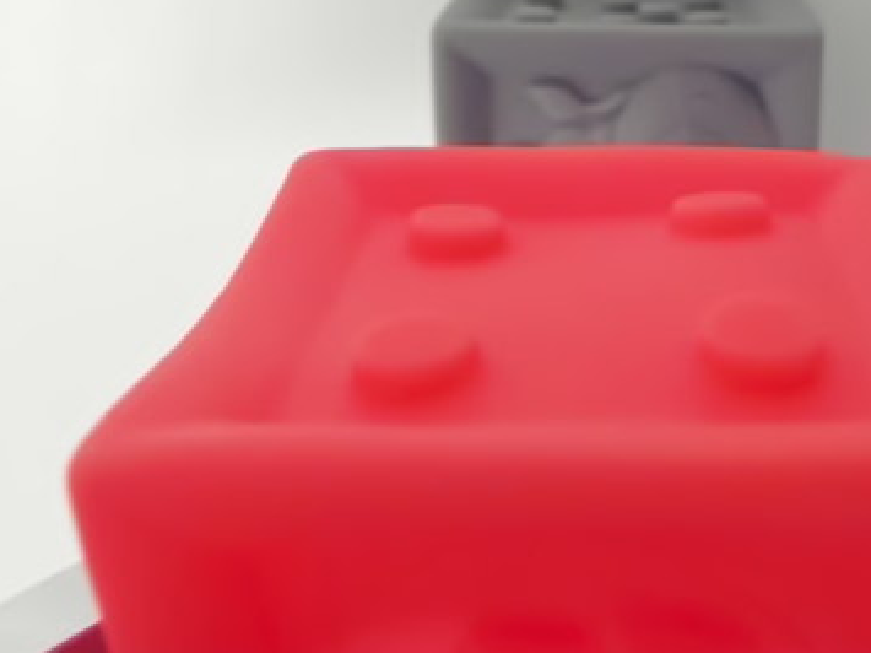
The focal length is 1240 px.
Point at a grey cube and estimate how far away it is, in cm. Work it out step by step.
Location: (560, 52)
Edges: (435, 52), (820, 55)
Apparent size = sqrt((820 - 435)**2 + (55 - 52)**2) = 385 px
Physical size ~ 5.2 cm
Depth = focal length * physical size / apparent size = 1240 * 5.2 / 385 = 16.7 cm
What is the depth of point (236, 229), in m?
0.23
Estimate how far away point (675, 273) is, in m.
0.09
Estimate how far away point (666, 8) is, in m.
0.19
